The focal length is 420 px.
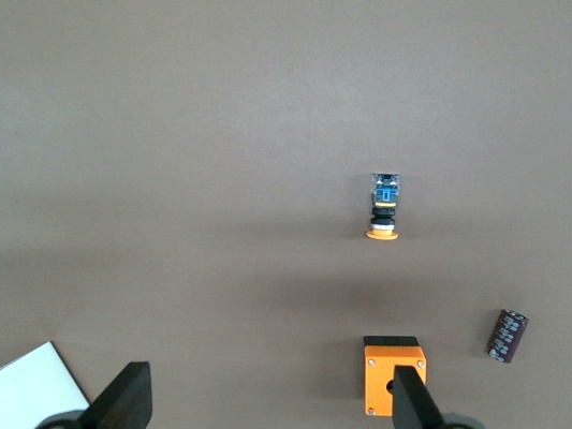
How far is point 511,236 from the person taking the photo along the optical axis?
1.672ft

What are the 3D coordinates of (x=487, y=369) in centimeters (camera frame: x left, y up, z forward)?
(-27.0, -20.8, 53.7)

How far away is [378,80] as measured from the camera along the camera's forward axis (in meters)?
0.506

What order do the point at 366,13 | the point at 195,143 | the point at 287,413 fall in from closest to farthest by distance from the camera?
the point at 366,13 → the point at 195,143 → the point at 287,413

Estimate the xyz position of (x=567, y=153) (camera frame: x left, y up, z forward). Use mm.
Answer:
(-341, 74, 488)

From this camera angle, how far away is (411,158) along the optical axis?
0.514 metres

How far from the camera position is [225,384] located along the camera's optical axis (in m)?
0.591

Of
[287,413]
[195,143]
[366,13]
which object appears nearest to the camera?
[366,13]

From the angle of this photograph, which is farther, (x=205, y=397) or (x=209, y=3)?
(x=205, y=397)

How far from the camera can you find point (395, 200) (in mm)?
492

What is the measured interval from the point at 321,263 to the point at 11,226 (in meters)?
0.442

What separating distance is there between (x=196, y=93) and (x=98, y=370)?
0.426m

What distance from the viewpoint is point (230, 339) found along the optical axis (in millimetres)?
580

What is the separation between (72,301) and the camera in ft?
1.985

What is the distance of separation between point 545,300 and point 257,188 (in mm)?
400

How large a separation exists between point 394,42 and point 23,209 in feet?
1.794

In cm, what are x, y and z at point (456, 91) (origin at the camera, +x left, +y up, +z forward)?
(-20.7, 14.9, 49.6)

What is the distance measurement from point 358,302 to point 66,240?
16.39 inches

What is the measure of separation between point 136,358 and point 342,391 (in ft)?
0.985

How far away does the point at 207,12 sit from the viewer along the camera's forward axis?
52.3 cm

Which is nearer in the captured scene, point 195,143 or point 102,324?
point 195,143

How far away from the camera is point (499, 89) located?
0.489 metres
